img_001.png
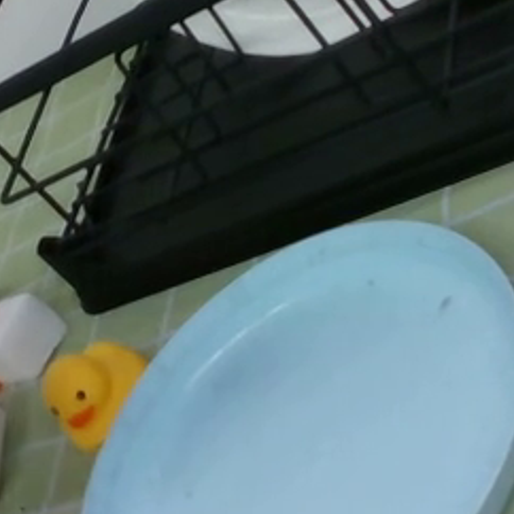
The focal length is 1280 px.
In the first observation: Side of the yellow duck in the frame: left.
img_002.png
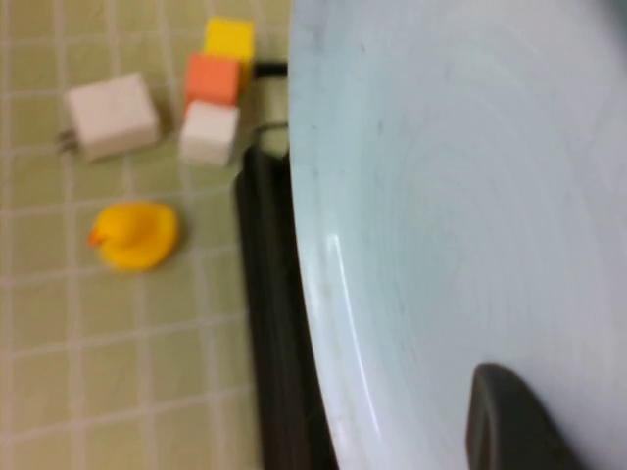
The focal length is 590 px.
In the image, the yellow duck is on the left.
